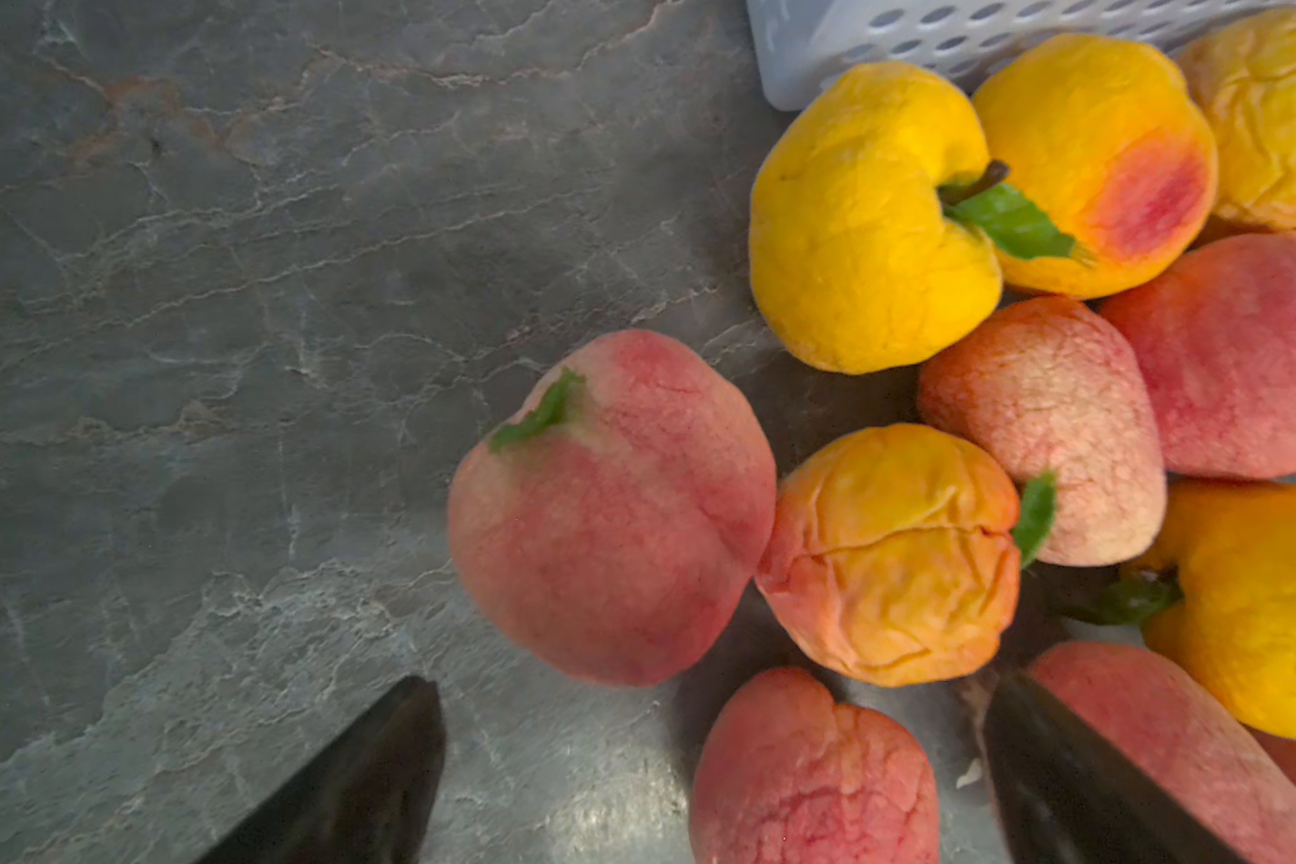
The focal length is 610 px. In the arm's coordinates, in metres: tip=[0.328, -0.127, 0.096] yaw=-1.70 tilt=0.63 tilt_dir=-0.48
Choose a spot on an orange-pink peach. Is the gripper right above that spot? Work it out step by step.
Orange-pink peach: at (1265, 332)
Where the gripper would land: (676, 640)
Error right in the image ≈ 0.154 m
Error up in the image ≈ 0.061 m
Image right, in the arm's axes = (cos(yaw), sin(yaw)) = (cos(-1.70), sin(-1.70)) = (-0.129, -0.992)
Image up, in the arm's axes = (-sin(yaw), cos(yaw)) = (0.992, -0.129)
Move = error right × image right + error up × image up = 0.154 × (-0.129, -0.992) + 0.061 × (0.992, -0.129) = (0.041, -0.161) m
New position = tip + move = (0.328, -0.127) + (0.041, -0.161) = (0.369, -0.288) m
Length of the move = √(0.041² + (-0.161)²) = 0.166 m
Lined up (within 0.02 m)? 0.166 ≥ 0.02, so no
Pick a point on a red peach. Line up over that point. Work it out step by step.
Red peach: at (610, 518)
Where the gripper would land: (676, 640)
Error right in the image ≈ -0.014 m
Error up in the image ≈ 0.023 m
Image right, in the arm's axes = (cos(yaw), sin(yaw)) = (cos(-1.70), sin(-1.70)) = (-0.129, -0.992)
Image up, in the arm's axes = (-sin(yaw), cos(yaw)) = (0.992, -0.129)
Move = error right × image right + error up × image up = -0.014 × (-0.129, -0.992) + 0.023 × (0.992, -0.129) = (0.025, 0.011) m
New position = tip + move = (0.328, -0.127) + (0.025, 0.011) = (0.353, -0.116) m
Length of the move = √(0.025² + 0.011²) = 0.027 m
Lined up before the move (within 0.02 m)? 0.027 ≥ 0.02, so no
